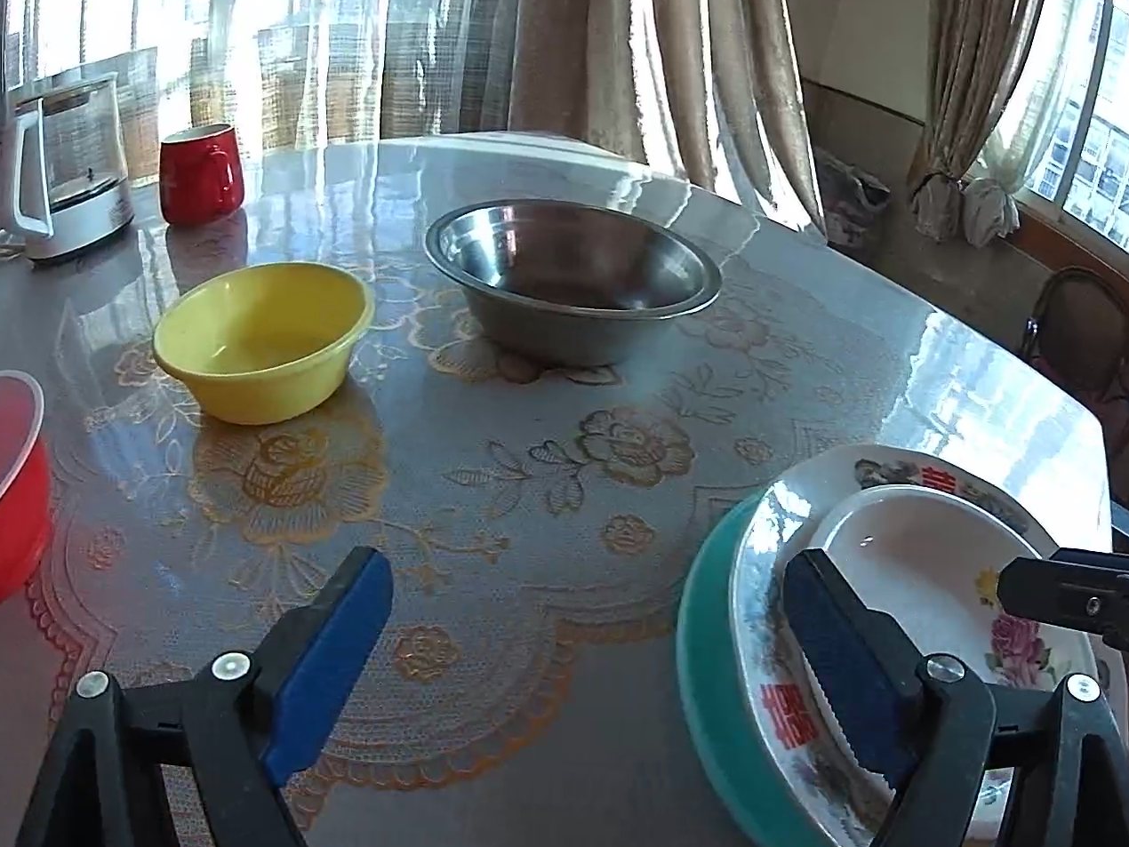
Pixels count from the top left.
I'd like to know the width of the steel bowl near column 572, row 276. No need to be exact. 6 inches
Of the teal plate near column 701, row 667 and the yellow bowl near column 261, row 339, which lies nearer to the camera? the teal plate
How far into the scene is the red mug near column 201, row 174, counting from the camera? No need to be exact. 14 inches
